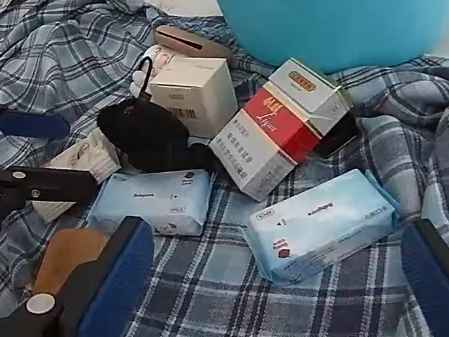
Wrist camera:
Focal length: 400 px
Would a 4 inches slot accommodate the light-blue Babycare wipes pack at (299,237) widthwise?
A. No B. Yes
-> B
